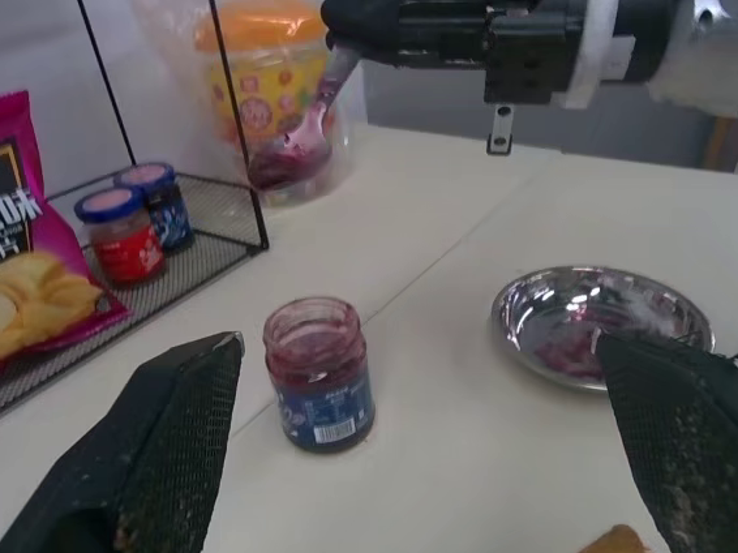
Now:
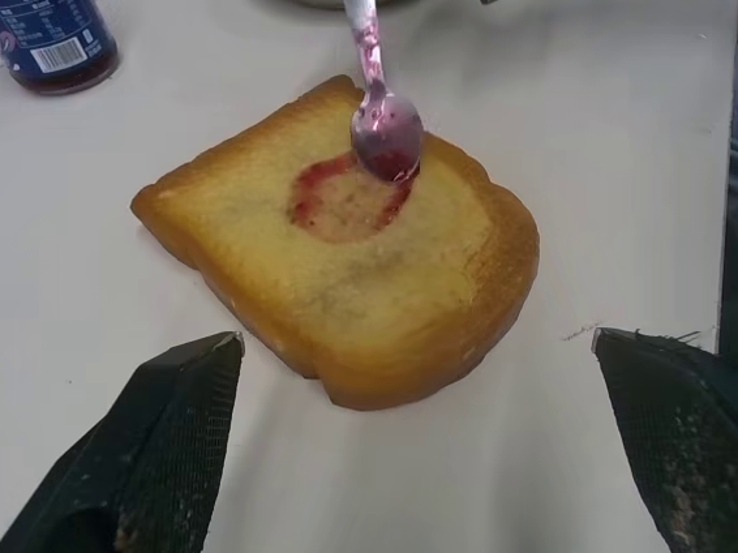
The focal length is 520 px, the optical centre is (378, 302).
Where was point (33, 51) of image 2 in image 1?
[316, 429]
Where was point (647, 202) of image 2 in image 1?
out of view
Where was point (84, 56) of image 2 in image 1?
[353, 431]
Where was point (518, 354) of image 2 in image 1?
out of view
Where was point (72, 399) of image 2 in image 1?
out of view
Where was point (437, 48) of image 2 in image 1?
hidden
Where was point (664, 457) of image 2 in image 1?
on the gripper
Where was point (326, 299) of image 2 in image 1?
out of view
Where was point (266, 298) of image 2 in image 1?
out of view
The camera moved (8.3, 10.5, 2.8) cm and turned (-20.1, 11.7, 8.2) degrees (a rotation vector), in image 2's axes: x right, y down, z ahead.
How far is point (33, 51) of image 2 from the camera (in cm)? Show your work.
Same point in image 1: (316, 429)
Lens distortion: small
Corrected for the turn = (316, 429) rotated by (20.1, -11.7, -8.2) degrees = (213, 261)
Shift in y = 261 − 51 = 210 px
Pixels from centre = 261 − 302 = -41 px
Depth = (focal length × move down − pixels from centre × move ahead) / shift = (520 × 10.5 − (-41) × 2.8) / 210 = (5460 − (-114.8)) / 210 = 5574.8 / 210 = 26.5 cm
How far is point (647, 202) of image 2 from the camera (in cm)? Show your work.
Same point in image 1: out of view, so can't triangulate
Depth by eye ≈ 21.1 cm
